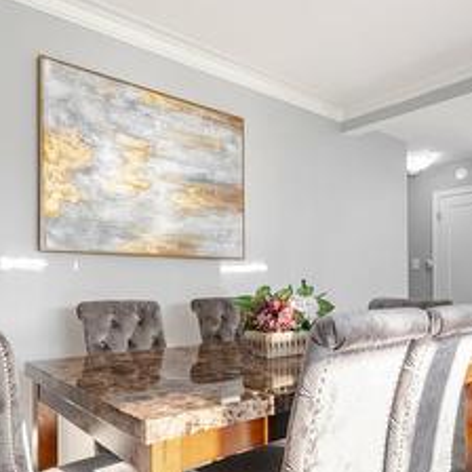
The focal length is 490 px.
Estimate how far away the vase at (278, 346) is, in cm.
190.9
